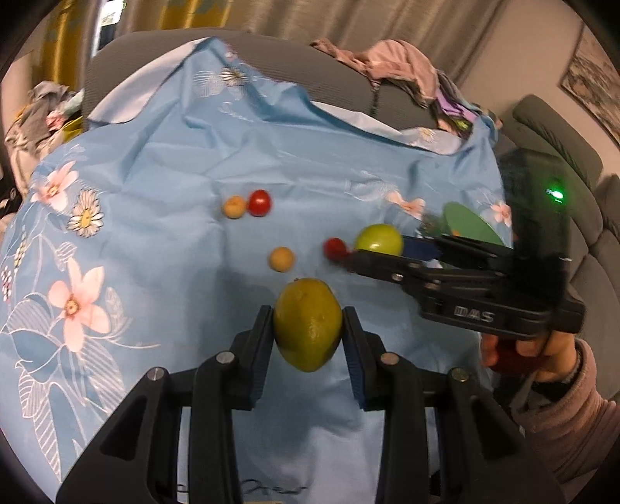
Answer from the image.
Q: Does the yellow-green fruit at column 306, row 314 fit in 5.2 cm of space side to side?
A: yes
